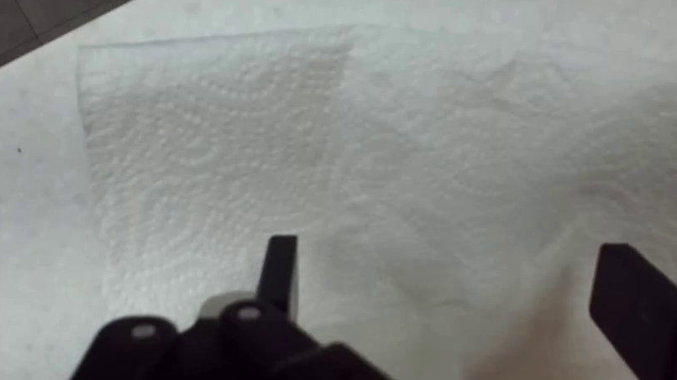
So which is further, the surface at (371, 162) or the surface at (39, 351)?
Looks like the surface at (39, 351).
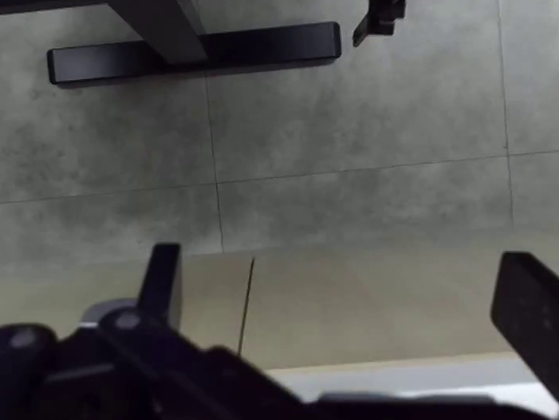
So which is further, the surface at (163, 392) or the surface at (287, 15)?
Looks like the surface at (287, 15).
